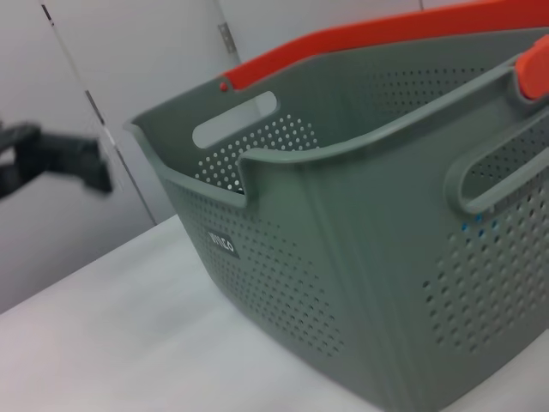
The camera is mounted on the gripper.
Determine the distance from pixel [21, 190] to pixel [389, 341]. (in cm) Roughly is fine.
67
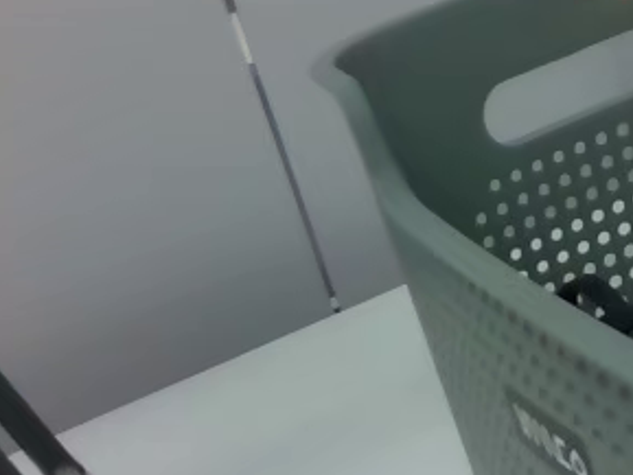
Determine the distance from pixel [305, 97] to pixel [590, 403]. (in cm) Roughly is fine.
51
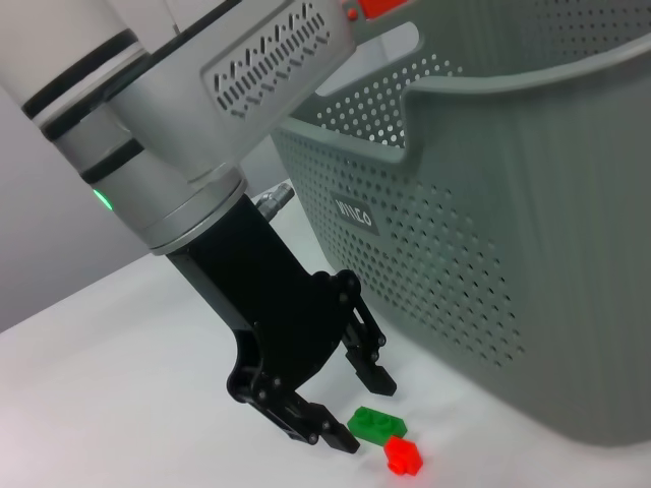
Determine the distance from pixel [78, 204] to pixel [225, 218]. (in cm) Roughly is fine.
60
